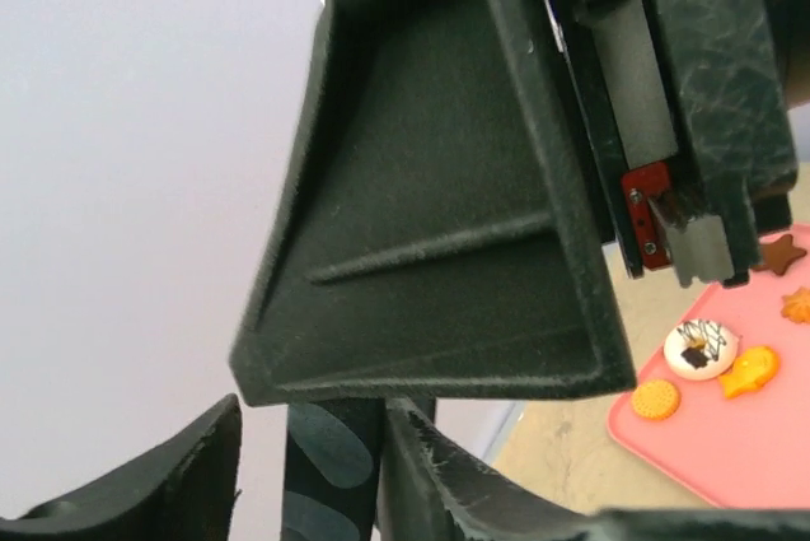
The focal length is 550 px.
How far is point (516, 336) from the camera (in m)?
0.085
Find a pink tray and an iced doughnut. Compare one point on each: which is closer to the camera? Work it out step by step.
Pink tray: at (772, 448), depth ≈ 49.7 cm
Iced doughnut: at (701, 349), depth ≈ 56.7 cm
Depths: 49.7 < 56.7
Closer: pink tray
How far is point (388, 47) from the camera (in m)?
0.081
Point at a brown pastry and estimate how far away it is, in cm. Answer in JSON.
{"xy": [782, 253], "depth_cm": 58.0}
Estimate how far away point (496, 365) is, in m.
0.083
